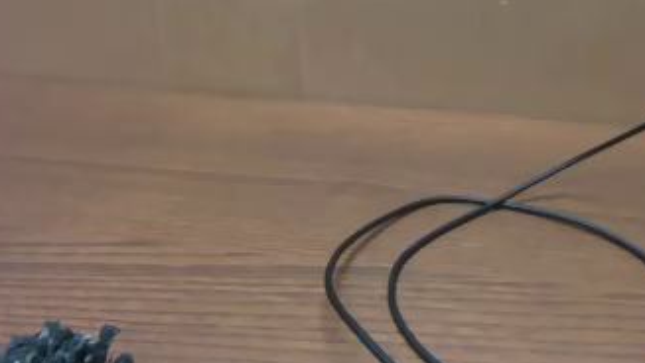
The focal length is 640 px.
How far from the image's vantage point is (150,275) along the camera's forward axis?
42.1 cm

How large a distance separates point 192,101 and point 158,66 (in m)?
0.060

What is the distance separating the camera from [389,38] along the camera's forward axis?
0.607 meters

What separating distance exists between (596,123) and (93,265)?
0.451 metres

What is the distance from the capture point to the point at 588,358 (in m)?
0.338

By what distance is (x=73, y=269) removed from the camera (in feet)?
1.406

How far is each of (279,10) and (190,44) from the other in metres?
0.102

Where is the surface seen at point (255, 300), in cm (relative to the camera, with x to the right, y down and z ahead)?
(-3.8, 7.0, 39.5)

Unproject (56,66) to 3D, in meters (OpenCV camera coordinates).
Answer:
(-0.277, -0.124, 0.712)

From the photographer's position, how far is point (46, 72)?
0.717 m

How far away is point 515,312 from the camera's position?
37.2cm

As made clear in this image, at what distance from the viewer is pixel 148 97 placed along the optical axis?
666 mm

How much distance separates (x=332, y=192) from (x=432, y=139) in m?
0.126

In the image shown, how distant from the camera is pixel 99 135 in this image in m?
0.596

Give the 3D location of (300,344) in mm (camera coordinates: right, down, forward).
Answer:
(-10, 88, 363)

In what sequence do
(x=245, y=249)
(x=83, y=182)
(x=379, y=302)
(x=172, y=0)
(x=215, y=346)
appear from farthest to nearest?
(x=172, y=0)
(x=83, y=182)
(x=245, y=249)
(x=379, y=302)
(x=215, y=346)

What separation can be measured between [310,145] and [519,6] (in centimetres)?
23.0

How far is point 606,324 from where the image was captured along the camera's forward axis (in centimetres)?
35.9

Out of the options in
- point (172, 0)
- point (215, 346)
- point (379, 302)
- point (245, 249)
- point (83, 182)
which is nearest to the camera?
point (215, 346)

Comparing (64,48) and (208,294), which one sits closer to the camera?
(208,294)

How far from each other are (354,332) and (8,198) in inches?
11.72

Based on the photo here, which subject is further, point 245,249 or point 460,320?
point 245,249
